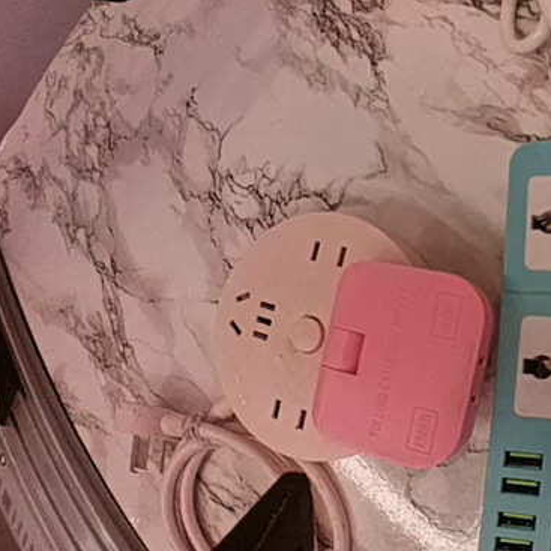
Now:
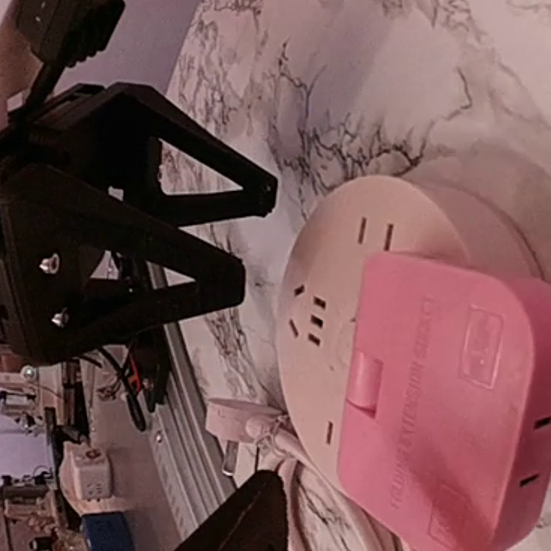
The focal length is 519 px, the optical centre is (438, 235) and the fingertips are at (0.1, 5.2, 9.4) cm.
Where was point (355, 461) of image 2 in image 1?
[336, 409]
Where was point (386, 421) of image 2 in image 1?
[367, 374]
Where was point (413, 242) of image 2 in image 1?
[372, 257]
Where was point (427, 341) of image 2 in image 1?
[403, 316]
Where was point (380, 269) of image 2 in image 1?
[359, 271]
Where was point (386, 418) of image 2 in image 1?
[368, 373]
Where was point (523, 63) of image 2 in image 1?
[430, 147]
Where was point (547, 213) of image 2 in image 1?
[445, 249]
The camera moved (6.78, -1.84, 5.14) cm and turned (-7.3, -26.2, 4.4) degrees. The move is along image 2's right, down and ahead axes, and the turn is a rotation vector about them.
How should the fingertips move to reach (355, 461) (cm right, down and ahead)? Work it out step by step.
Same point in image 1: (336, 409)
Lens distortion: significant, but it mostly cancels in the depth
Without the rotation = (336, 409) rotated by (7.3, 26.2, -4.4) degrees = (589, 338)
Disparity in x = 589 - 355 = 234 px
Pixels from centre = 589 - 438 = 151 px
Depth = (focal length * move right - pixels from centre * move ahead) / disparity = (519 * 6.78 - 151 * 5.14) / 234 = (3518.82 - 776.14) / 234 = 2742.68 / 234 = 11.7 cm
Right of the camera ≈ -2.0 cm
Down from the camera ≈ 5.5 cm
From the fingertips = (right, down, depth) - fingertips = (-2.0, 5.5, 11.7) - (0.1, 5.2, 9.4) = (-2.1, 0.3, 2.3) cm
Between the fingers? no
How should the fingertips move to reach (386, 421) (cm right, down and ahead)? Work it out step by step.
Same point in image 1: (367, 374)
Lens distortion: small
Without the rotation = (367, 374) rotated by (7.3, 26.2, -4.4) degrees = (618, 305)
Disparity in x = 618 - 386 = 232 px
Pixels from centre = 618 - 438 = 180 px
Depth = (focal length * move right - pixels from centre * move ahead) / disparity = (519 * 6.78 - 180 * 5.14) / 232 = (3518.82 - 925.2) / 232 = 2593.62 / 232 = 11.2 cm
Right of the camera ≈ -1.2 cm
Down from the camera ≈ 4.2 cm
From the fingertips = (right, down, depth) - fingertips = (-1.2, 4.2, 11.2) - (0.1, 5.2, 9.4) = (-1.3, -1.0, 1.8) cm
Between the fingers? no
